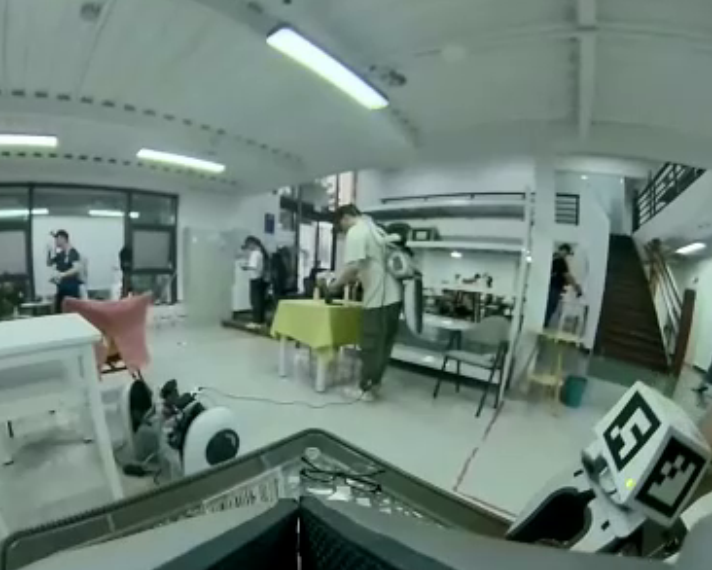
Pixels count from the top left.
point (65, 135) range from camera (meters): 2.44
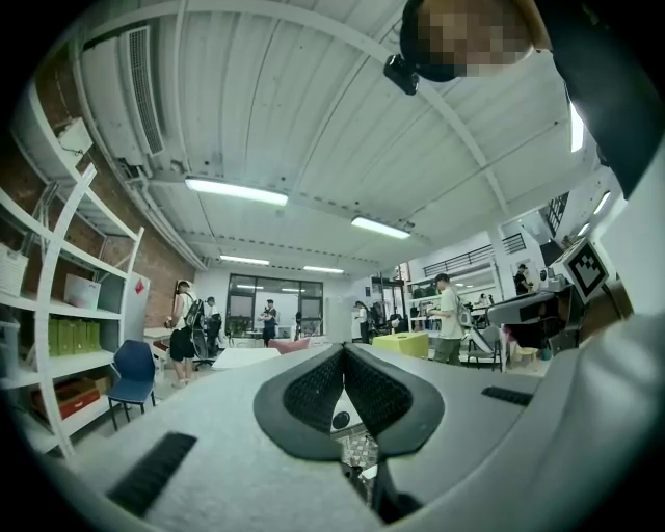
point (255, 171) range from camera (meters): 1.67
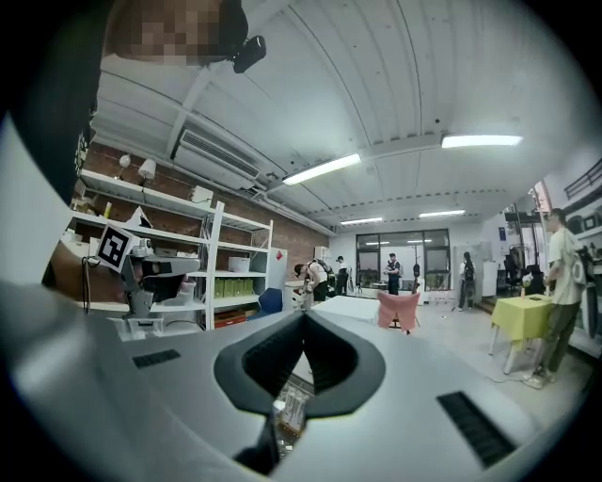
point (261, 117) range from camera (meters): 1.34
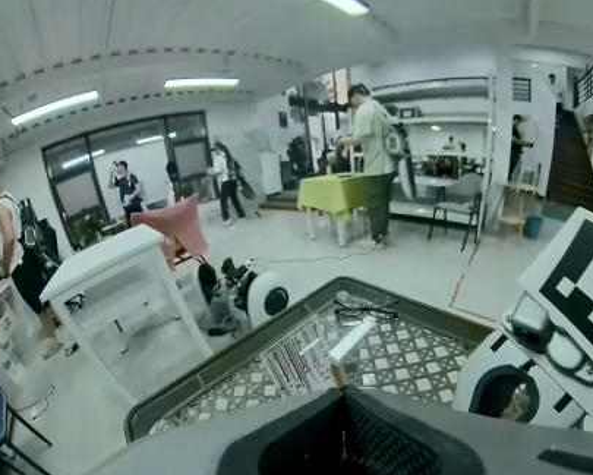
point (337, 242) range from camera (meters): 2.63
